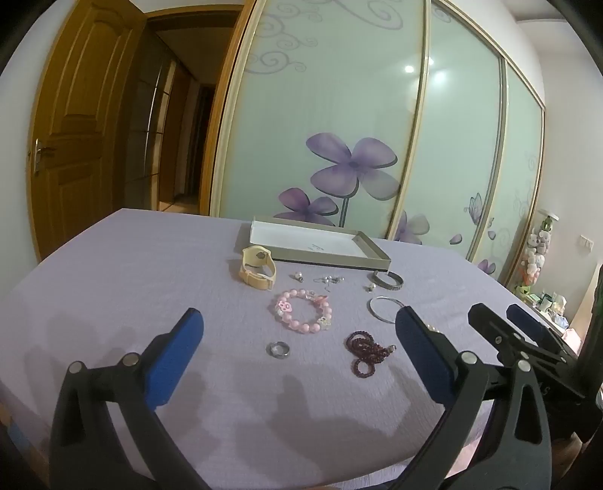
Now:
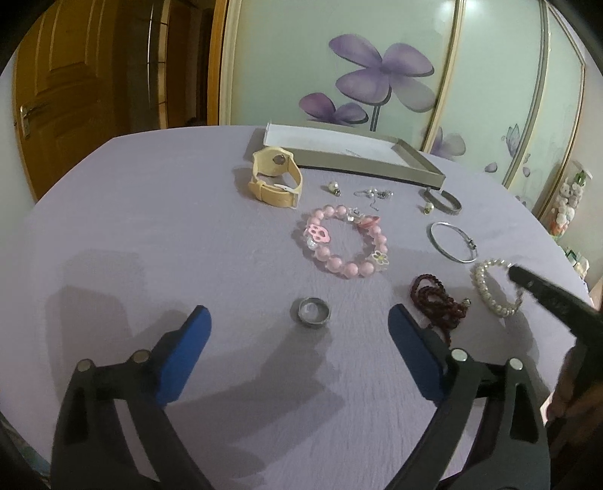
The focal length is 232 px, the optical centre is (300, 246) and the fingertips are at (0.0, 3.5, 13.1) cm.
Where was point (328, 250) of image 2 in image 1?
[290, 316]
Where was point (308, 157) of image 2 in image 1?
[282, 252]
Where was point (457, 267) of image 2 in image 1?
[388, 326]
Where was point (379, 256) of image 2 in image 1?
[324, 320]
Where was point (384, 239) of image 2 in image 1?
[330, 310]
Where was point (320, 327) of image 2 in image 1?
[283, 358]
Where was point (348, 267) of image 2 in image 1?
[303, 326]
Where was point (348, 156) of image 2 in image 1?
[312, 252]
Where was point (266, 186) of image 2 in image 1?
[251, 274]
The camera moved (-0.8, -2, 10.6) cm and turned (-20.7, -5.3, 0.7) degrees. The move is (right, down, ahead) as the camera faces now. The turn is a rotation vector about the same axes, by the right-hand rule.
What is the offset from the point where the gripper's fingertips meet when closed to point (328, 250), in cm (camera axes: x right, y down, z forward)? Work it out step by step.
In image 1: (290, 316)
Lens distortion: too large to triangulate
Estimated depth ≈ 17.7 cm
Right of the camera = (x - centre x) * depth / focal length = (328 - 300) * 17.7 / 232 = 2.1 cm
Down from the camera = (y - centre y) * depth / focal length = (250 - 246) * 17.7 / 232 = 0.3 cm
From the fingertips = (right, down, depth) - fingertips = (2.1, 0.3, 17.7) - (0.0, 3.5, 13.1) = (2.1, -3.2, 4.6) cm
Is that point where the fingertips would close? no
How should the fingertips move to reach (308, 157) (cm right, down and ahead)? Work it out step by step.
In image 1: (282, 252)
Lens distortion: small
Corrected for the turn = (282, 252) rotated by (20.7, 5.3, -0.7) degrees = (303, 165)
Parallax in y = 165 - 157 = 8 px, too small to triangulate
Estimated depth ≈ 29.0 cm
Right of the camera ≈ 1.0 cm
Down from the camera ≈ -11.7 cm
From the fingertips = (right, down, depth) - fingertips = (1.0, -11.7, 29.0) - (0.0, 3.5, 13.1) = (1.0, -15.2, 15.9) cm
Is that point where the fingertips would close? no
